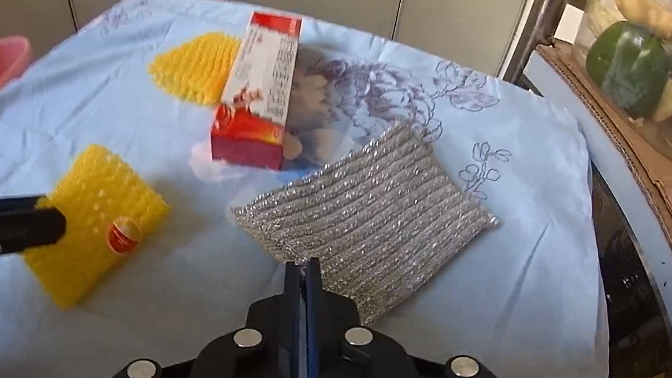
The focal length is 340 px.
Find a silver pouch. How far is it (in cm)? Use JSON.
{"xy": [371, 215], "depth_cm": 17.2}
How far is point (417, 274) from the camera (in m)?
0.155
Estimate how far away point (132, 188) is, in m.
0.157
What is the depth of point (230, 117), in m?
0.184
